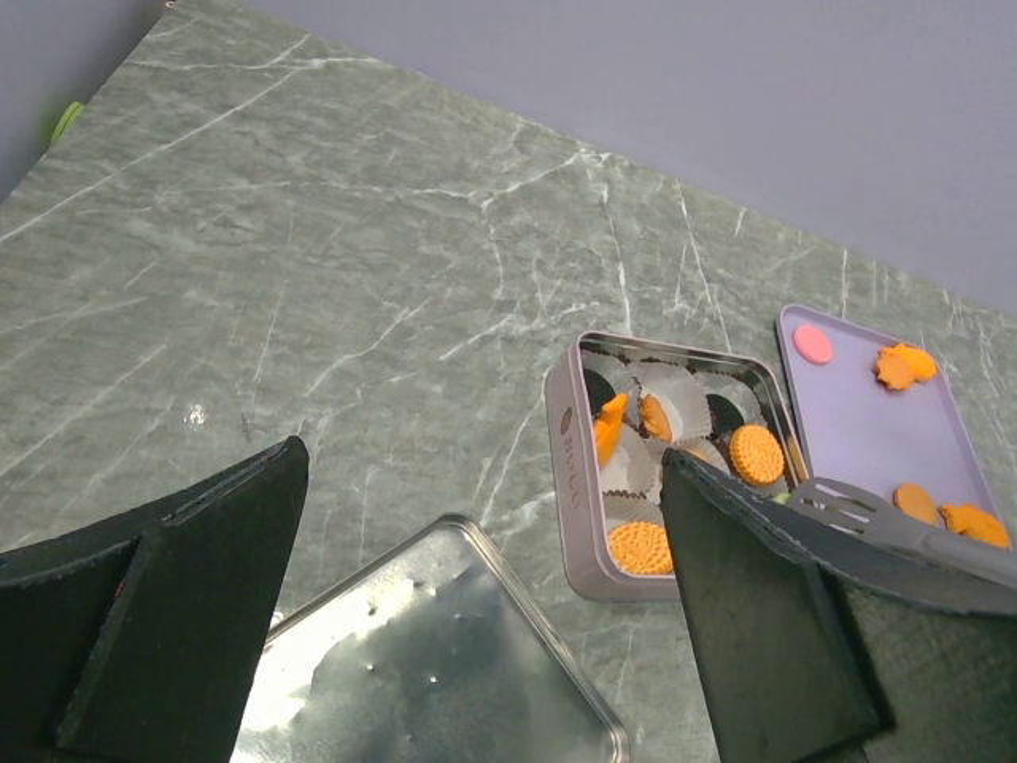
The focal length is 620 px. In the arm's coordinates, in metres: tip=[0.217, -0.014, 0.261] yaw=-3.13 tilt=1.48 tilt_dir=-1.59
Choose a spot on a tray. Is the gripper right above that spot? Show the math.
Tray: pixel (429, 660)
Going straight down, the gripper lands at: (334, 650)
Error right in the picture ≈ 0.055 m
Error up in the picture ≈ -0.001 m
Picture right, in the arm's axes = (cos(yaw), sin(yaw)) = (cos(-3.13), sin(-3.13)) = (-1.000, -0.012)
Picture up, in the arm's axes = (-sin(yaw), cos(yaw)) = (0.012, -1.000)
Move = error right × picture right + error up × picture up = 0.055 × (-1.000, -0.012) + (-0.001) × (0.012, -1.000) = (-0.055, 0.000) m
Target = tip + move = (0.217, -0.014) + (-0.055, 0.000) = (0.162, -0.014) m
Distance to move = √((-0.055)² + 0.000²) = 0.055 m
Lined up (within 0.02 m)? 0.055 ≥ 0.02, so no
